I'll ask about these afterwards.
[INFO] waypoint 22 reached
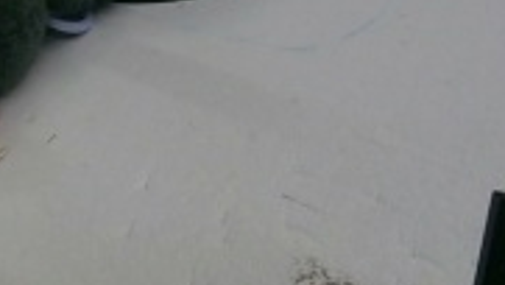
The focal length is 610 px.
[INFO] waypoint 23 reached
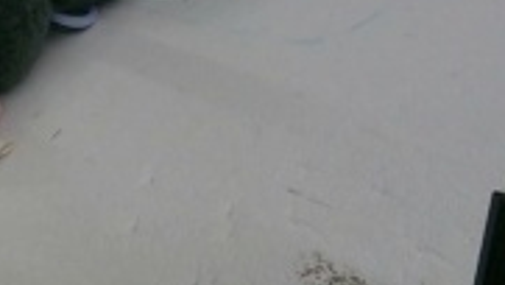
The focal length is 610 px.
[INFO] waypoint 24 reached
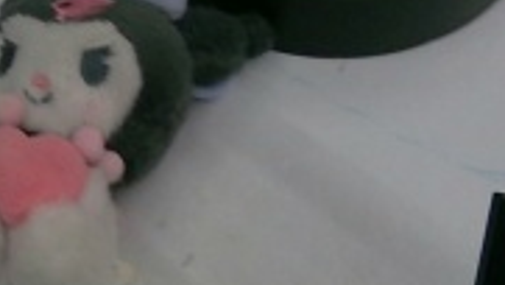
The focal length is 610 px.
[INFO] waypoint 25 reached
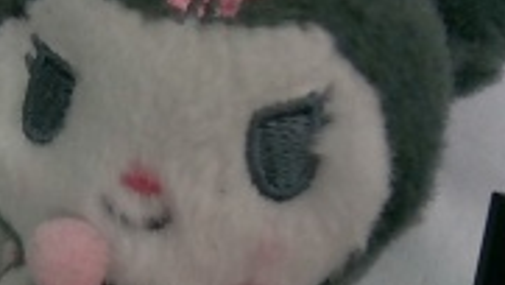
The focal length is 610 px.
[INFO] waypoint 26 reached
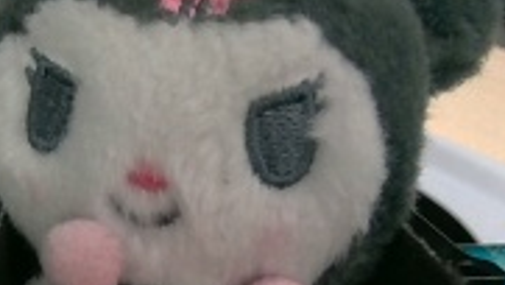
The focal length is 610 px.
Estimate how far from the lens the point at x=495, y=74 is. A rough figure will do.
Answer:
~396 mm
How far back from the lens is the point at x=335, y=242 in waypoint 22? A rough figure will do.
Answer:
~177 mm
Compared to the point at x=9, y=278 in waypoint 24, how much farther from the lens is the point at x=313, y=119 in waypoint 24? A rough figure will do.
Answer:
~78 mm
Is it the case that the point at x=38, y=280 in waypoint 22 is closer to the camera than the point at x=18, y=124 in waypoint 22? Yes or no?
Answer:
Yes
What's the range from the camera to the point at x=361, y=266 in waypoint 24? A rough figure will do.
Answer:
~191 mm
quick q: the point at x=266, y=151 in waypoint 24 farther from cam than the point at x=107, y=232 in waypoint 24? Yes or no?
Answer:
Yes
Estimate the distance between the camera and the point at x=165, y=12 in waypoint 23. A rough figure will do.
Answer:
~257 mm
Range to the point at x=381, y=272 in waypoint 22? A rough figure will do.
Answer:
~170 mm
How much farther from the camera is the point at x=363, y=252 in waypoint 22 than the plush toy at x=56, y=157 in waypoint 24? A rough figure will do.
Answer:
31 mm
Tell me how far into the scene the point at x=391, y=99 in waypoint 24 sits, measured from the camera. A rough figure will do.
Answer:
~221 mm
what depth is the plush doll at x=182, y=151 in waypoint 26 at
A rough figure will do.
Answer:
~58 mm
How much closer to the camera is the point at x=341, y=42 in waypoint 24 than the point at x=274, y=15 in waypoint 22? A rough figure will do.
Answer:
35 mm
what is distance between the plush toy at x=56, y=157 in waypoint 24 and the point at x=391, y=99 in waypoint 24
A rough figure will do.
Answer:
~122 mm
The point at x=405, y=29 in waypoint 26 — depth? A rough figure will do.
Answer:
~69 mm
